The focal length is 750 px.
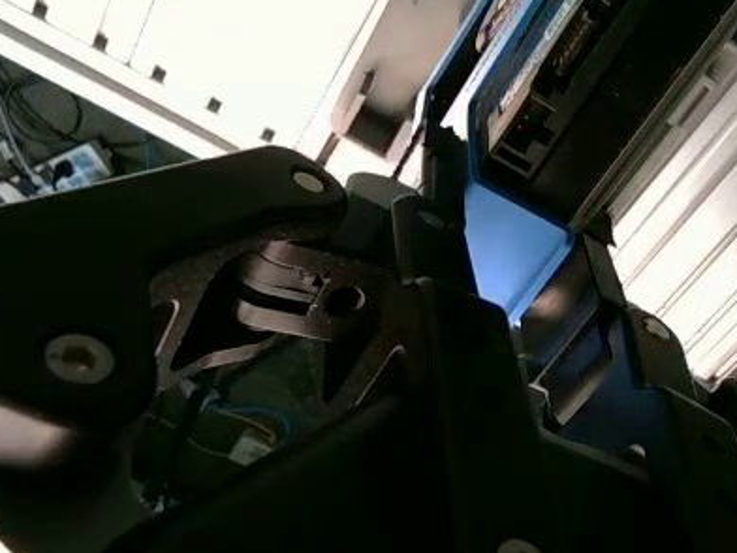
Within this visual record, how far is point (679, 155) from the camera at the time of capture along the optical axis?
0.49 metres

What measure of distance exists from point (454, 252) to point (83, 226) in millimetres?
51

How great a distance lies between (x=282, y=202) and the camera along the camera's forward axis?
10.5 cm

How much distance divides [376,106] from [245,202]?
39.8 cm

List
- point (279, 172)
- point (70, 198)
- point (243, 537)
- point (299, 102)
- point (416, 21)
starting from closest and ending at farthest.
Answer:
point (243, 537)
point (70, 198)
point (279, 172)
point (416, 21)
point (299, 102)

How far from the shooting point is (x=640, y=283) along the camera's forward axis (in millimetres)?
539

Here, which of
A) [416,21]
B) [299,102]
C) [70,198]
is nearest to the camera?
[70,198]

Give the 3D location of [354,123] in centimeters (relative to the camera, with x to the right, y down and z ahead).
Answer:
(-0.8, -9.7, 47.4)

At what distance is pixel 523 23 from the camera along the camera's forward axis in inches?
5.59

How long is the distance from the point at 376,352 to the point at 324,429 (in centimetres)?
2.1

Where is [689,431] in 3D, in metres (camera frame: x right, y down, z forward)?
(0.041, 0.020, 0.091)

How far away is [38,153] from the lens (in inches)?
57.72

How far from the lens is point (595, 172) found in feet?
0.44

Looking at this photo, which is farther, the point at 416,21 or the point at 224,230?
the point at 416,21

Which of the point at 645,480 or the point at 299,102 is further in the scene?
the point at 299,102

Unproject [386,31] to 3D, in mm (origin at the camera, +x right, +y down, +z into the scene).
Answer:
(12, -153, 461)

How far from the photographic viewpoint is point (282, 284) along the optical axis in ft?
0.36

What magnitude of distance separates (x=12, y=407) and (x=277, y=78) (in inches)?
17.71

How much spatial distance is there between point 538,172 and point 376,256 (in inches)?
1.58

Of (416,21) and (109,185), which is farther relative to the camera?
(416,21)

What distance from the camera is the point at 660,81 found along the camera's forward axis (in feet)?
0.41

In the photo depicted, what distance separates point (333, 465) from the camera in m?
0.08

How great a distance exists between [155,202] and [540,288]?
76mm
